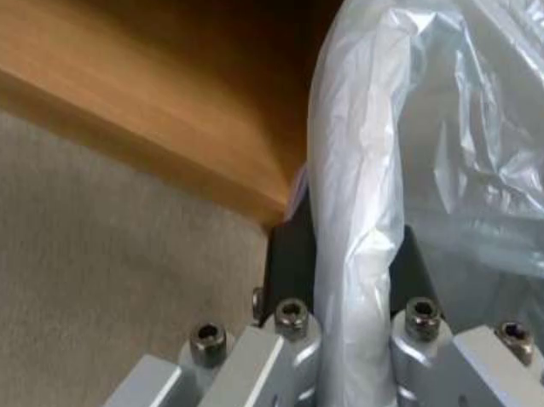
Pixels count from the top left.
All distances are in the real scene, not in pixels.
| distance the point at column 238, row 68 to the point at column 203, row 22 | 5.4 cm |
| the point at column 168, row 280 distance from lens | 43.4 cm |
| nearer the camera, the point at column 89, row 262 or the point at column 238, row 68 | the point at column 89, row 262 |
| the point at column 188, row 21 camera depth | 46.4 cm |
